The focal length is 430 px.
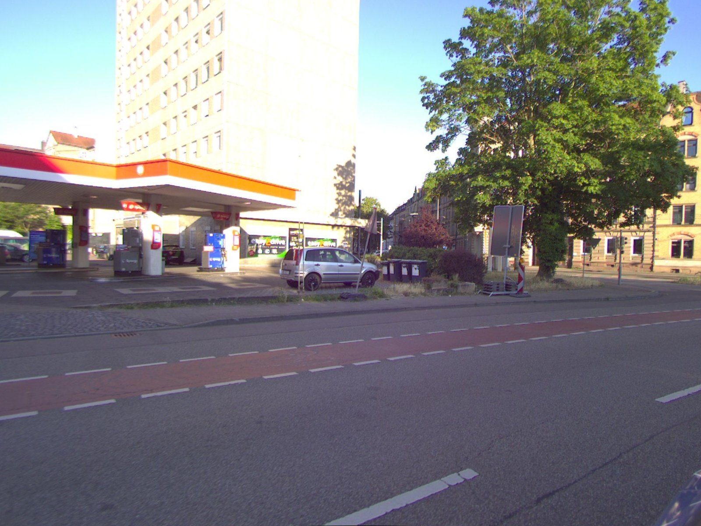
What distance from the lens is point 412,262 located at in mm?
19215

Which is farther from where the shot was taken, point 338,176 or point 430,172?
point 338,176

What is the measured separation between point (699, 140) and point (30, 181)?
5684cm

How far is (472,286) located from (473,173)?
979 cm

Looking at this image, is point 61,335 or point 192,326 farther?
point 192,326

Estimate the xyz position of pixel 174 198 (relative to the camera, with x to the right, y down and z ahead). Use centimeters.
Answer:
(-864, -304, 2153)

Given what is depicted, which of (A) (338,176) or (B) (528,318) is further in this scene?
(A) (338,176)

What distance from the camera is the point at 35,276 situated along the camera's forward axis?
1898 cm

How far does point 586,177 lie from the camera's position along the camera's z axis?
21692 mm

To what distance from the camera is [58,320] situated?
9.46 m

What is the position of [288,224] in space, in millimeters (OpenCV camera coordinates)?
(-4937, -2990, 34847)

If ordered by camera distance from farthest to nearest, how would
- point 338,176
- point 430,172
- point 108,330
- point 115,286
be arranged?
point 338,176 > point 430,172 > point 115,286 > point 108,330

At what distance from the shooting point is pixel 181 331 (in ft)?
29.5

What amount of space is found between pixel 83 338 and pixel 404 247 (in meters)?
16.8

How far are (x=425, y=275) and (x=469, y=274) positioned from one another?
1881 mm

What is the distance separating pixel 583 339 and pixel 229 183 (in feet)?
49.1

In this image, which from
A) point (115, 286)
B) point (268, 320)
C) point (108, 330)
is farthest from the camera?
point (115, 286)

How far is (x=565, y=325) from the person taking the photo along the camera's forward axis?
32.8ft

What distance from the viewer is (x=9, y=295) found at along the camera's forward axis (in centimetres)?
1292

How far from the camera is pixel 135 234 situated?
18608mm

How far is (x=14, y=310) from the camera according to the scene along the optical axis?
10.0 m

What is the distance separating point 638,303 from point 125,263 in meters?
20.3

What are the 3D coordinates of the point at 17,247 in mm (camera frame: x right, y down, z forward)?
(-25624, -1118, 33984)
